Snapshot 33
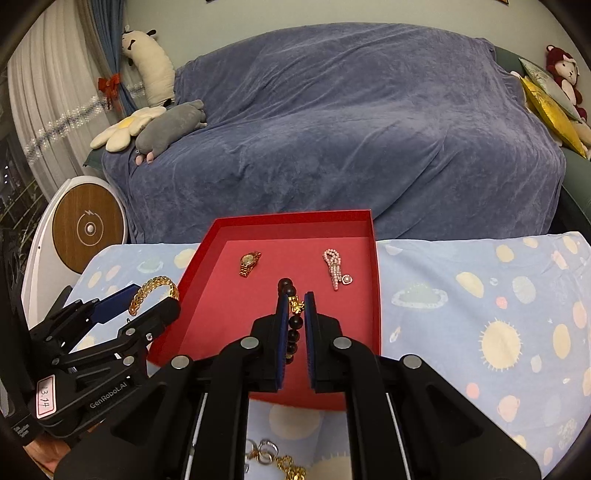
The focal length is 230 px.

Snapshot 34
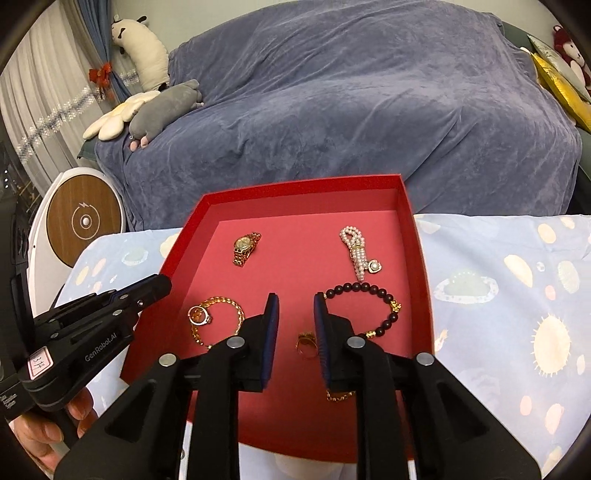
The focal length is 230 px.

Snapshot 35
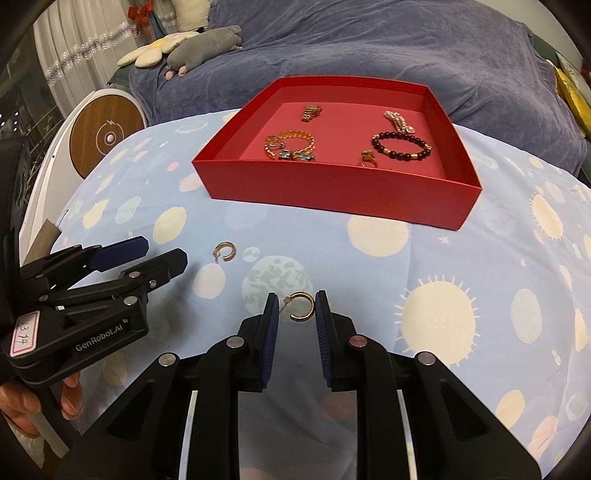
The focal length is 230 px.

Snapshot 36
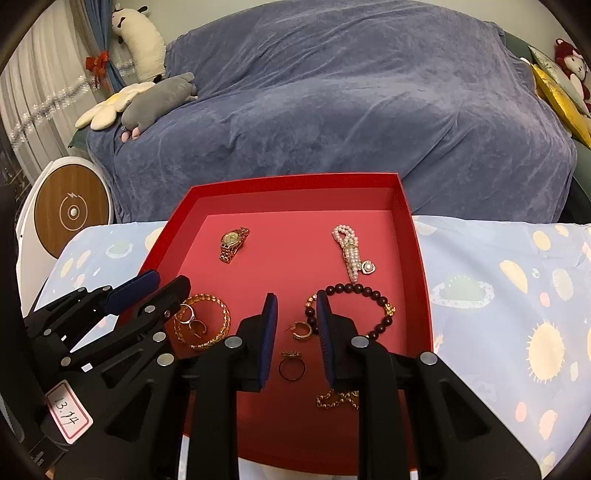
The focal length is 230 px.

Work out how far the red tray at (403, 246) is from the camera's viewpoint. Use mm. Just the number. 185
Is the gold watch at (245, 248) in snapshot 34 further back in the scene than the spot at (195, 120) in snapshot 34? no
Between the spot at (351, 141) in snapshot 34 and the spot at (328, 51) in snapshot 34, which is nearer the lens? spot at (351, 141) in snapshot 34
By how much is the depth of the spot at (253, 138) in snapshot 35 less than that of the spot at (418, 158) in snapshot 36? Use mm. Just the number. 274
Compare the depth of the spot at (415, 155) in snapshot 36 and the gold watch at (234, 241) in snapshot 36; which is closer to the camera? gold watch at (234, 241) in snapshot 36
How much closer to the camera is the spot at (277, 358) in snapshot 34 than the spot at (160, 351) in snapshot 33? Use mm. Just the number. 40
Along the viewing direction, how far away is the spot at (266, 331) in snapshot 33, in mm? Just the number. 87
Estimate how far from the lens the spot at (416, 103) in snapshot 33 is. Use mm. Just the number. 728
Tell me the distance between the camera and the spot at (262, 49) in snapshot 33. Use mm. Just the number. 935
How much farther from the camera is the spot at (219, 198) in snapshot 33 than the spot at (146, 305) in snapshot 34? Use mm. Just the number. 717
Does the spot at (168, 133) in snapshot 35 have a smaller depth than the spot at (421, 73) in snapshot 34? yes
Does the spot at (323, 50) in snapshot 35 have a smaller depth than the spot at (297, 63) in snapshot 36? yes
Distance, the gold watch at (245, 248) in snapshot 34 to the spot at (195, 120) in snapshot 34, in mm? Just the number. 814
